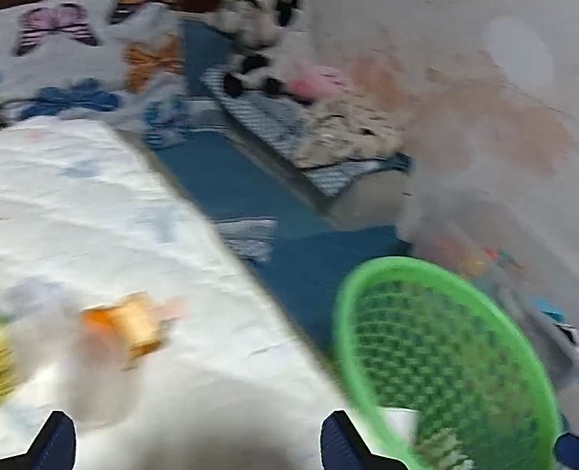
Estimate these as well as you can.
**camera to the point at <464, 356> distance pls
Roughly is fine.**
470 mm

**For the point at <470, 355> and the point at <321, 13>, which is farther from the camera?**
the point at <321, 13>

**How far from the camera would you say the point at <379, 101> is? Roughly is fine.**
1193 mm

